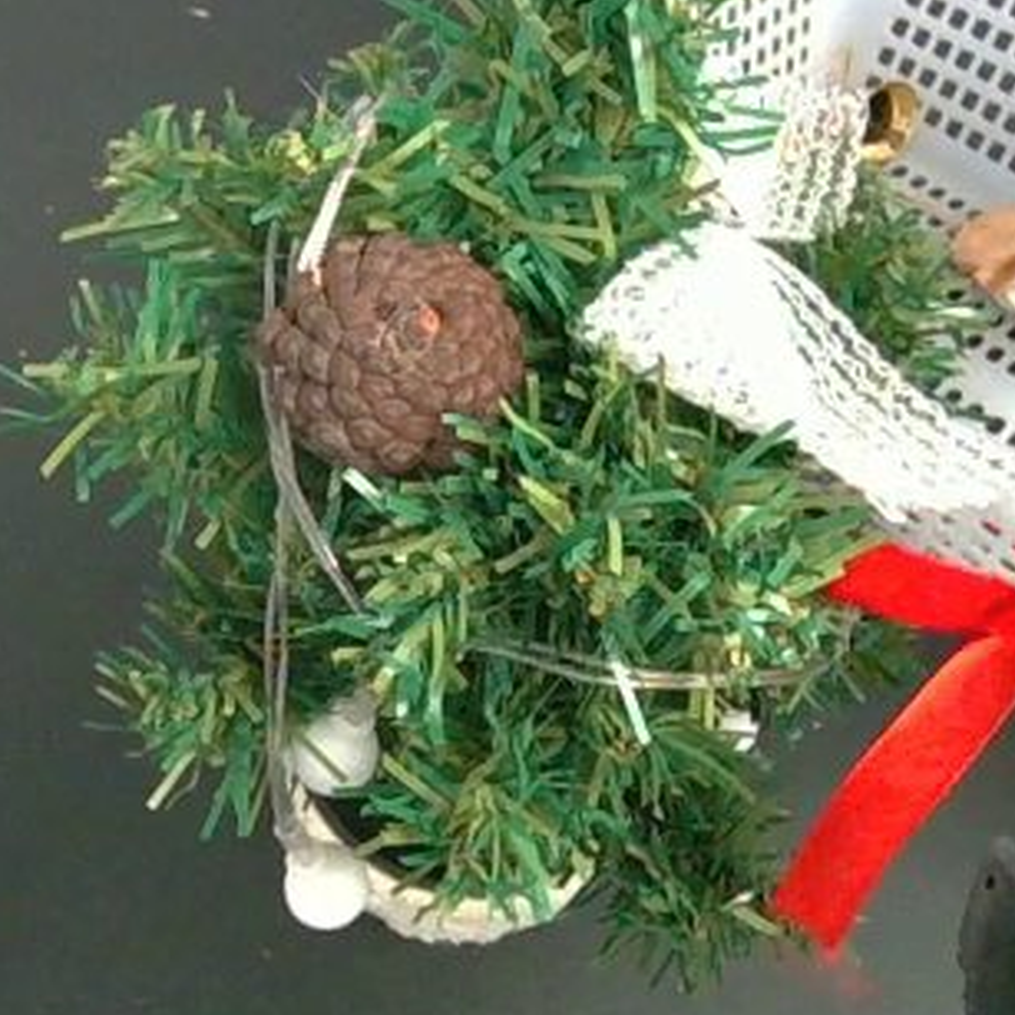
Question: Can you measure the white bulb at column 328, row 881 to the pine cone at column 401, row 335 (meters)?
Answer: About 0.103 m.

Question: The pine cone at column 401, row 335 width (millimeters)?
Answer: About 37 mm.

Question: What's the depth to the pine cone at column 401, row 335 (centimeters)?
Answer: About 19.0 cm.

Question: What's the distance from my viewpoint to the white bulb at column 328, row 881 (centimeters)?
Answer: About 23.3 cm.

